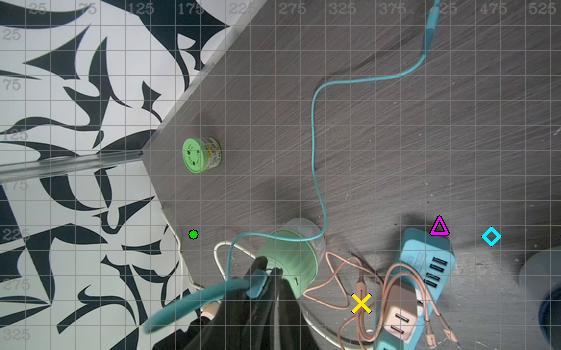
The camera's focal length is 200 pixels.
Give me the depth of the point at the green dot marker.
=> The depth is 576 mm.
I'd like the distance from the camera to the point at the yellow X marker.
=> 285 mm.
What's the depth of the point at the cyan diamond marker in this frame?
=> It's 222 mm away.
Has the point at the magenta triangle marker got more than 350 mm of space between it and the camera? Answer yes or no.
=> No.
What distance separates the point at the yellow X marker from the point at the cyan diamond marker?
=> About 173 mm, straight-line.
